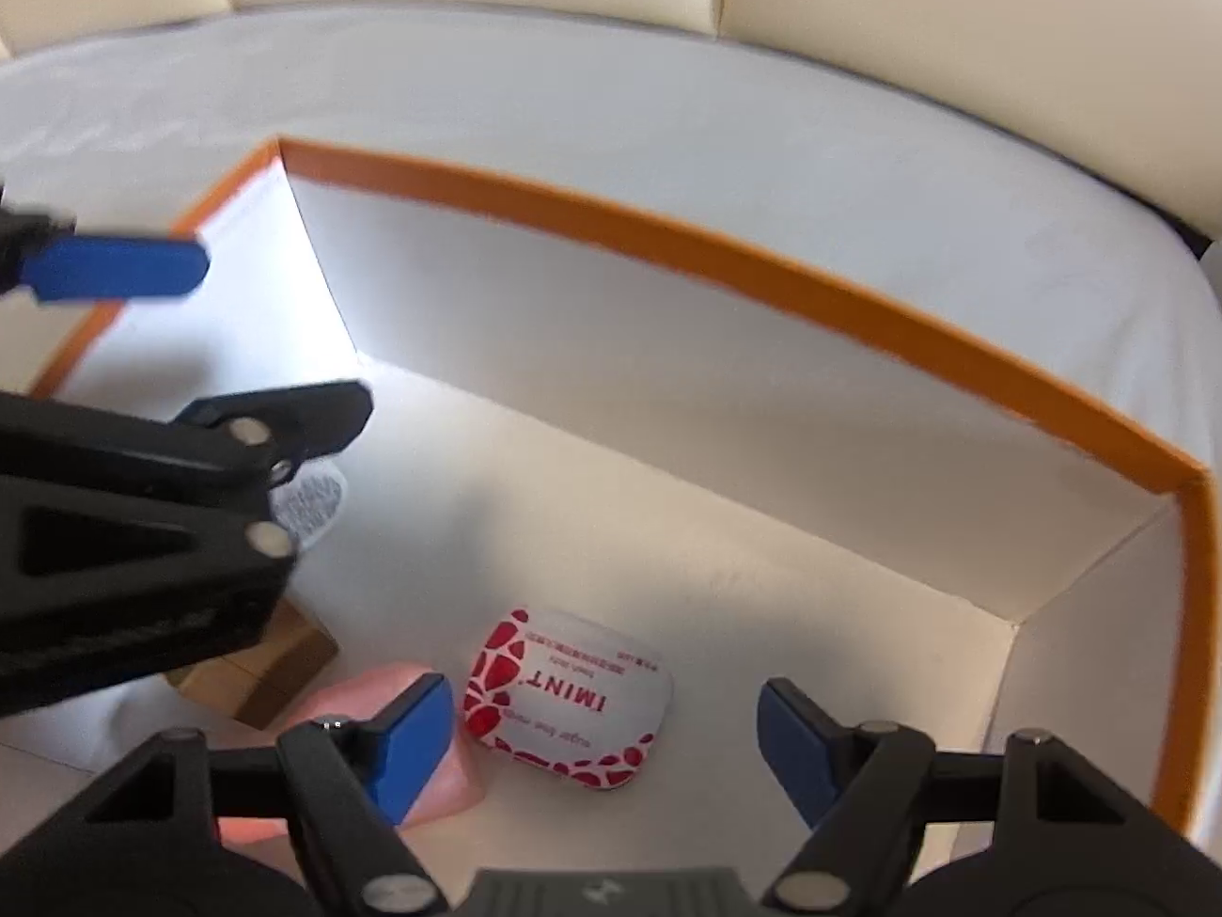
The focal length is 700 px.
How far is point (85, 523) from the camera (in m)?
0.073
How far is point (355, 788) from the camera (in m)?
0.073
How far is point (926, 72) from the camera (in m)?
0.408
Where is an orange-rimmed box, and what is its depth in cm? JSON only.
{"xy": [806, 276], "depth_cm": 17.0}
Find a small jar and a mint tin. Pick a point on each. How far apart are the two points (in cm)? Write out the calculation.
Small jar: pixel (313, 501), depth ≈ 25.4 cm
Mint tin: pixel (571, 699), depth ≈ 21.0 cm
Difference in the image plane ≈ 12.0 cm
Depth difference = 25.4 - 21.0 = 4.4 cm
Straight-line distance = √(difference in the image plane² + depth difference²) = √(12.0² + 4.4²) = 12.8 cm
